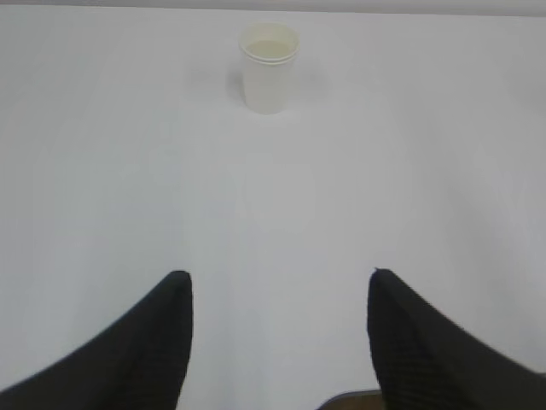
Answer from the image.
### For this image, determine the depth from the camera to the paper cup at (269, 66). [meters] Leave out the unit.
0.464

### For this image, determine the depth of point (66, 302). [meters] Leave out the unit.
0.363

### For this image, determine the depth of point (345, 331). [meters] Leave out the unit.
0.367

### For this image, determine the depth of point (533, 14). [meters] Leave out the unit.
0.757

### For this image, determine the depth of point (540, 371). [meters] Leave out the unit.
0.361

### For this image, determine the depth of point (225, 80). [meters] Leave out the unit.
0.571

